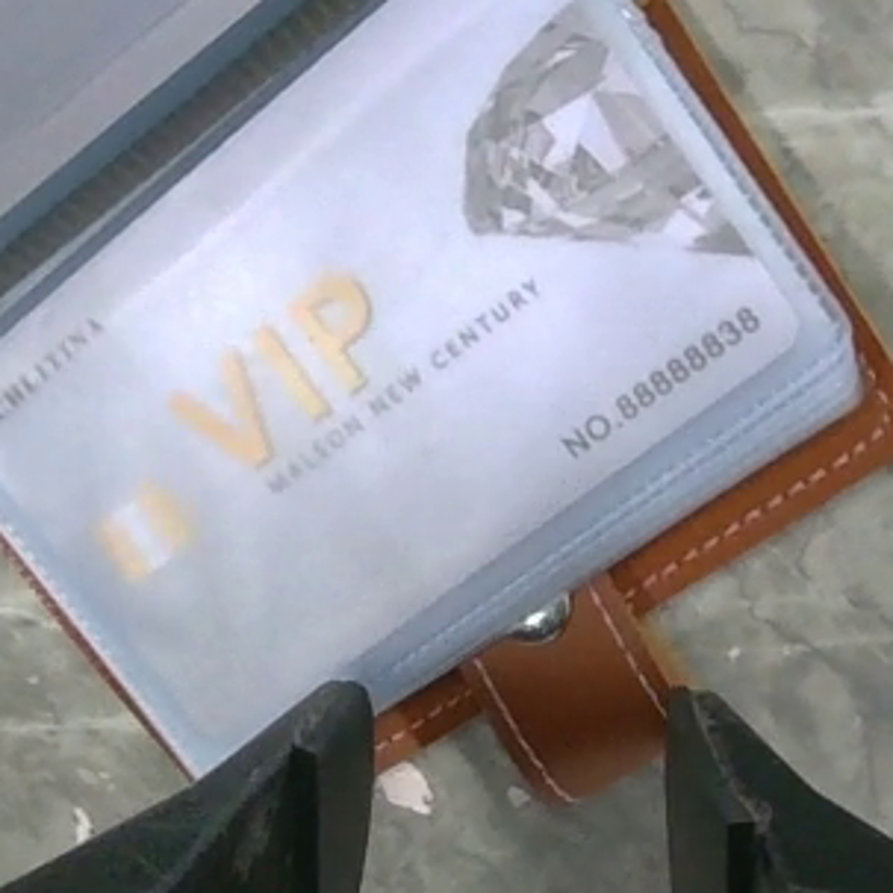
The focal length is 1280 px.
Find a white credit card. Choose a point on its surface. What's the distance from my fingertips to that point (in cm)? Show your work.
Where the fingertips would meet: pixel (515, 715), depth: about 14.9 cm
White credit card: pixel (443, 296), depth: about 13.7 cm
Ahead = object depth - fingertip depth = 13.7 - 14.9 = -1.2 cm
Right of the fingertips: about -0.7 cm
Down from the fingertips: about -4.6 cm
Distance = sqrt(ahead^2 + right^2 + down^2) = sqrt((-1.2)^2 + (-0.7)^2 + (-4.6)^2) = 4.8 cm
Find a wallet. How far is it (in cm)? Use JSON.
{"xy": [234, 163], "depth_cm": 13.7}
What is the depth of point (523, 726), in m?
0.159
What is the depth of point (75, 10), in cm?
12.5
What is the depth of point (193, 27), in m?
0.129
